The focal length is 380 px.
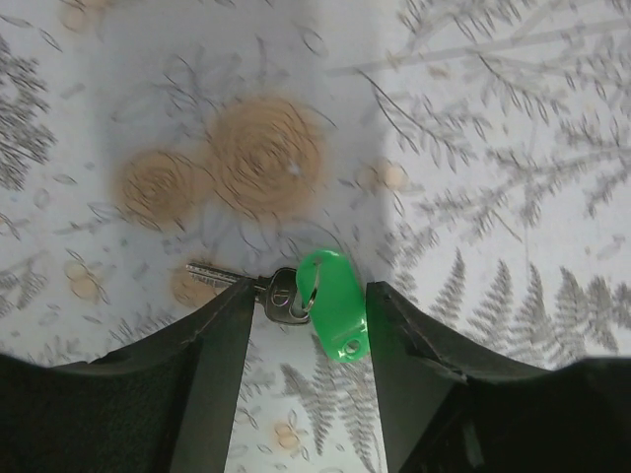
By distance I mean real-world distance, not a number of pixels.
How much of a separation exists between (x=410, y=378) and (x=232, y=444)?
0.394 ft

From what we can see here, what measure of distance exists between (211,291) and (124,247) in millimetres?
37

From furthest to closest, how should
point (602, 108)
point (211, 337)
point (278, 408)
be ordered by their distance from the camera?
point (278, 408) > point (602, 108) > point (211, 337)

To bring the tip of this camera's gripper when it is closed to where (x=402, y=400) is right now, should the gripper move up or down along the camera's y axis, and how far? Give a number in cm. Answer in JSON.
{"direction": "down", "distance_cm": 2.1}

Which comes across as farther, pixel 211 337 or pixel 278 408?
pixel 278 408

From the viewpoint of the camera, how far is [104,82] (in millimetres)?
132

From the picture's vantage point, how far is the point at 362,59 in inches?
5.15

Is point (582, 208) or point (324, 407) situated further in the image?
point (324, 407)

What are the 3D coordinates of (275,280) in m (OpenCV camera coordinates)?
(-0.016, 0.015, 0.149)

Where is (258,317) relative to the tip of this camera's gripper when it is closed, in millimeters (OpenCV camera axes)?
(-20, 12, 6)

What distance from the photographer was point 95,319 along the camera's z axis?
155 millimetres

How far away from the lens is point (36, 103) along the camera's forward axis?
133 mm

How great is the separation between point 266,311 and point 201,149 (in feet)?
0.217

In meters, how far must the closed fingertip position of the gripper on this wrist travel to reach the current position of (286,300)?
0.010

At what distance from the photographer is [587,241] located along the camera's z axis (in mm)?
148

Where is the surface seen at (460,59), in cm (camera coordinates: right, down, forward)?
(4.9, -6.3, 13.1)

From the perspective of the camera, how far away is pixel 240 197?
0.142 metres

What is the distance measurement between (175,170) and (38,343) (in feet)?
0.311

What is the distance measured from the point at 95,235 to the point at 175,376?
101mm

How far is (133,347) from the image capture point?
0.269 feet

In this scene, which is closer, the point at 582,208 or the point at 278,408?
the point at 582,208

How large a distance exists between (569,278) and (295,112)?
12.6 cm

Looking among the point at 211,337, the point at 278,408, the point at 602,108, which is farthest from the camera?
the point at 278,408

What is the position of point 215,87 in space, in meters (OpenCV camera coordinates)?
(-0.036, -0.054, 0.133)

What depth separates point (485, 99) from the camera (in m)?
0.134

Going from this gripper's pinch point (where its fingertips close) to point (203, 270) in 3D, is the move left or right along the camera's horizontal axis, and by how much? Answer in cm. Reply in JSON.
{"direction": "left", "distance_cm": 4.1}

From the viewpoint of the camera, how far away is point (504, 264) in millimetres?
151
